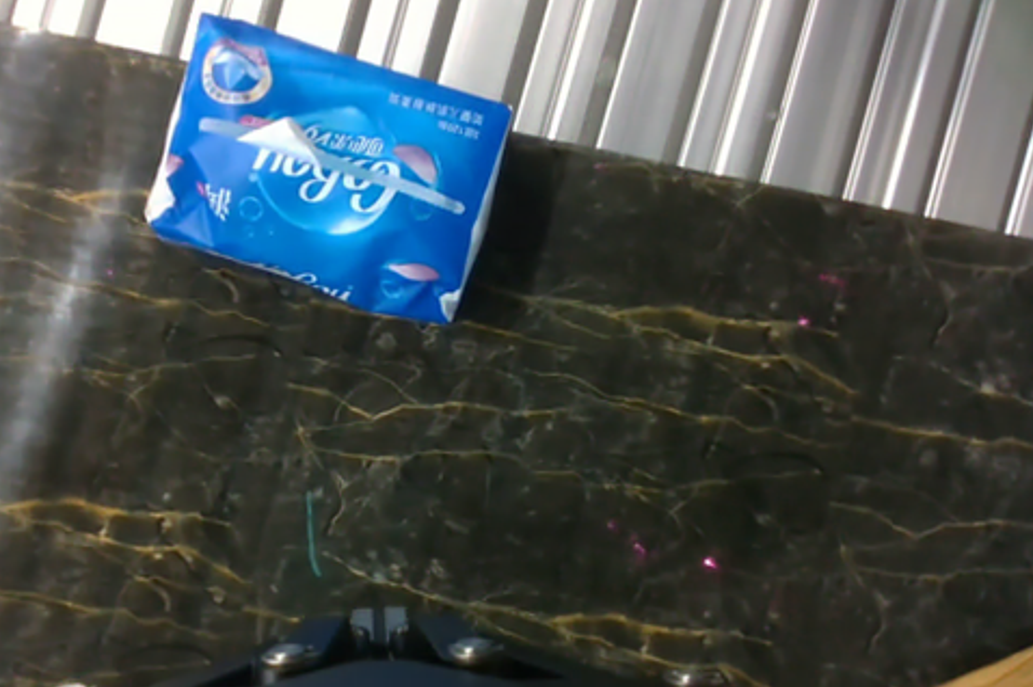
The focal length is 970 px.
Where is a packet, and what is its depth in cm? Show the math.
Position in the image: (331, 163)
Opposite edges: (171, 123), (484, 223)
Apparent size = √((484 - 171)² + (223 - 123)²) = 329 px
Real size ≈ 13.7 cm
Distance from the camera = focal length × real size / apparent size = 970 × 13.7 / 329 = 40.4 cm
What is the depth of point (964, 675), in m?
0.445
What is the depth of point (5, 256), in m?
0.454
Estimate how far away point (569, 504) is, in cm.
45.5
